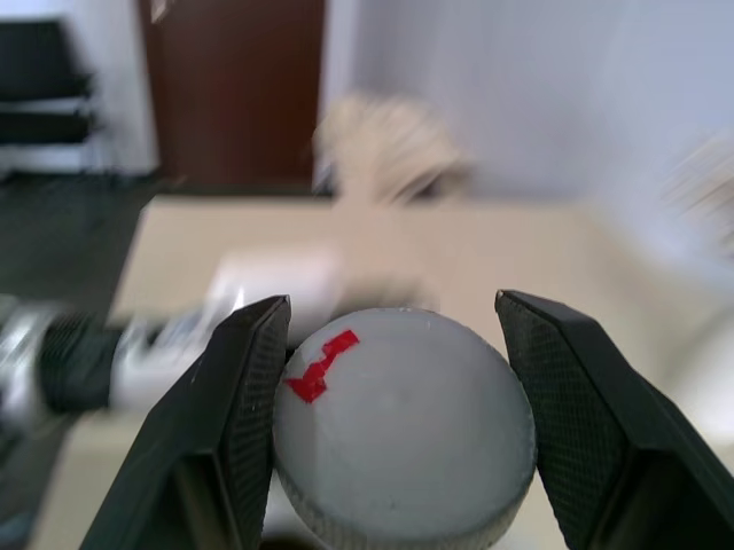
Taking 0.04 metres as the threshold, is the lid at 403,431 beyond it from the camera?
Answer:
Yes
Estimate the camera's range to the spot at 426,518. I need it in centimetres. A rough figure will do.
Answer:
Approximately 7 centimetres
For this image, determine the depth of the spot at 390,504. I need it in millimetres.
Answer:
Approximately 67 millimetres
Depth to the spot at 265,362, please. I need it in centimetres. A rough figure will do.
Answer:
Approximately 8 centimetres
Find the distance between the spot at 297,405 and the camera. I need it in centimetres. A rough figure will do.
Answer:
Approximately 8 centimetres
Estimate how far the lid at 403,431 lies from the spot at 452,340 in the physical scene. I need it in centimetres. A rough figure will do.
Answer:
Approximately 2 centimetres
